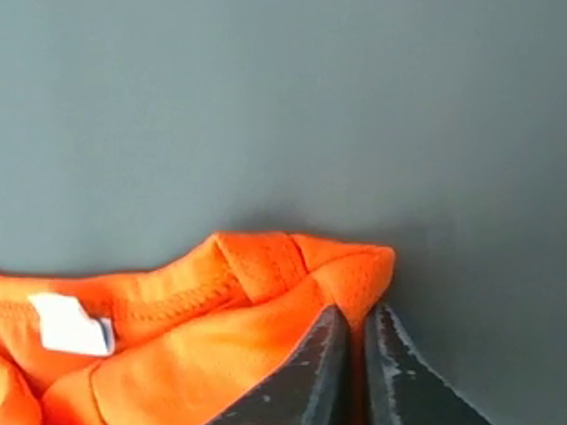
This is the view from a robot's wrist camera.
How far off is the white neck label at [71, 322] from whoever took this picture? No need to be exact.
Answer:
0.20 meters.
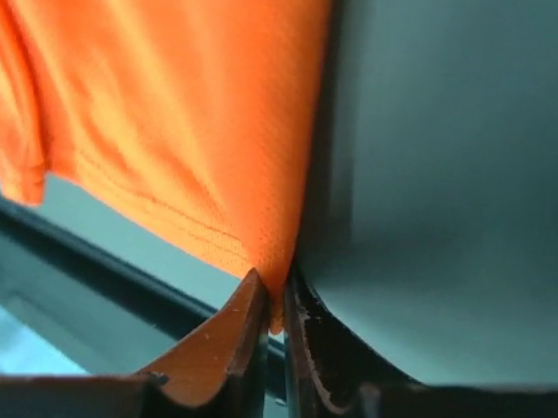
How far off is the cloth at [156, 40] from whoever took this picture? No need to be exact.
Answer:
0.12 meters.
